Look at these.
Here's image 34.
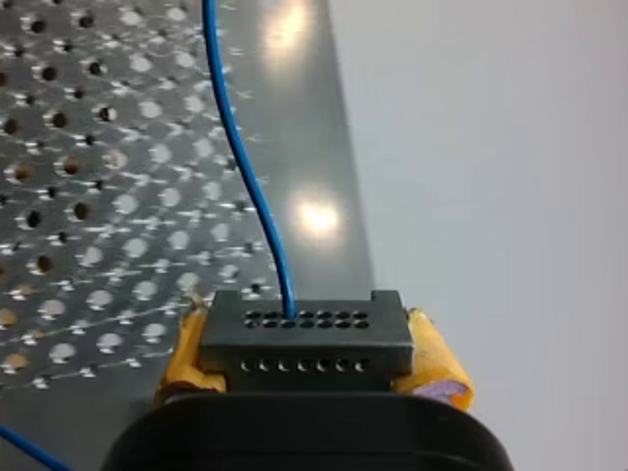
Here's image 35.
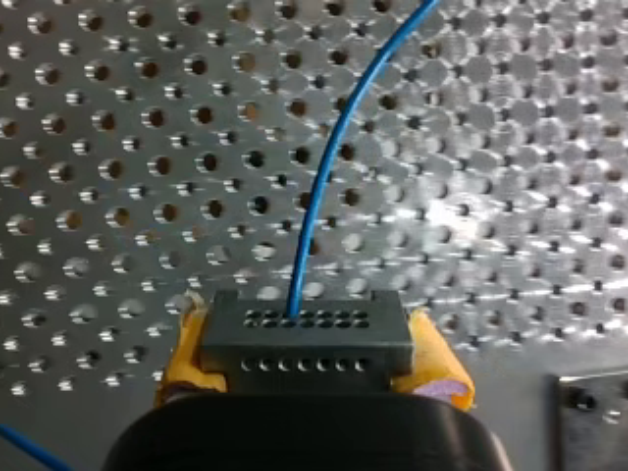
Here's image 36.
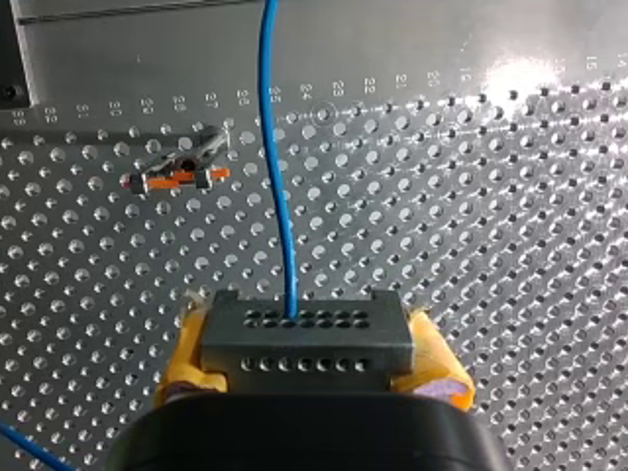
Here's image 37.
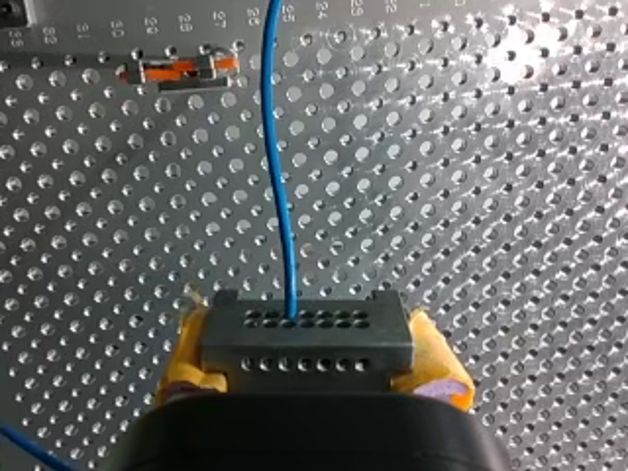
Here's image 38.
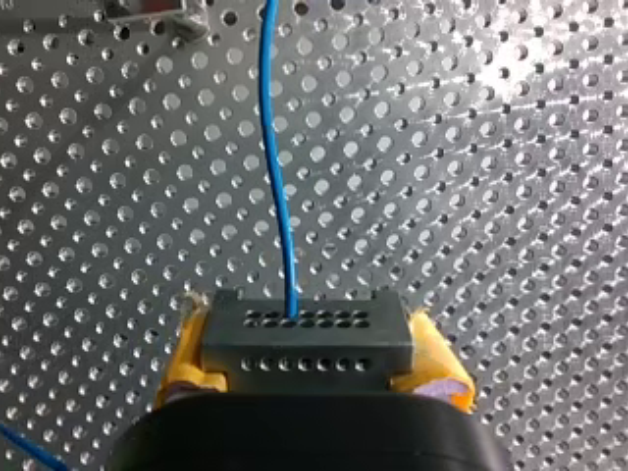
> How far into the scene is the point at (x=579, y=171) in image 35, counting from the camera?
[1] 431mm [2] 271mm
[2]
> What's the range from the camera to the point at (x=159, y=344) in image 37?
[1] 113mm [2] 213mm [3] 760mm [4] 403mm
[4]
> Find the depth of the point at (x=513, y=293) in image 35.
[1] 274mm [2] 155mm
[1]
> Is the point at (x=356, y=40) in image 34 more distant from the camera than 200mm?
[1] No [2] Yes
[2]
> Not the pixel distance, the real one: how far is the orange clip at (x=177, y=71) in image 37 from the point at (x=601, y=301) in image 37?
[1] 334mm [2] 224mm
[1]
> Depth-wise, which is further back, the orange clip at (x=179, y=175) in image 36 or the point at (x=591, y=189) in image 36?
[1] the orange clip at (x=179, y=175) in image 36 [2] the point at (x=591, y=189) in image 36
[2]
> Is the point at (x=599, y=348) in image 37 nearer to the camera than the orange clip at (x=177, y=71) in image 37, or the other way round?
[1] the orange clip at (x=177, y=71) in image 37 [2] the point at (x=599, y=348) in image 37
[1]
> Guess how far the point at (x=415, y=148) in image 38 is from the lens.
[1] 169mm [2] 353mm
[2]
